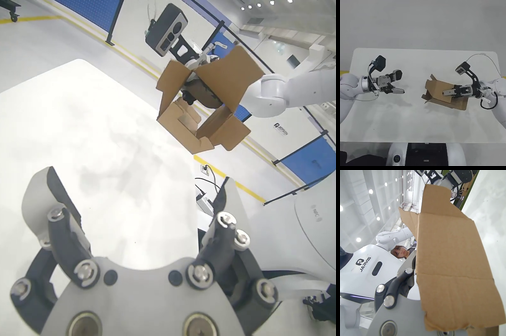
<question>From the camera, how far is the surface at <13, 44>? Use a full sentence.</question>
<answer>The camera is separated from the surface at <13, 44> by 1.18 m.</answer>
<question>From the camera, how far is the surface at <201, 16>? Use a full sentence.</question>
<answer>The camera is separated from the surface at <201, 16> by 2.21 m.</answer>
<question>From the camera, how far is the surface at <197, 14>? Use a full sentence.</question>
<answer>The camera is separated from the surface at <197, 14> by 2.19 m.</answer>
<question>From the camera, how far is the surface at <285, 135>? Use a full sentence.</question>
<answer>The camera is separated from the surface at <285, 135> by 3.40 m.</answer>
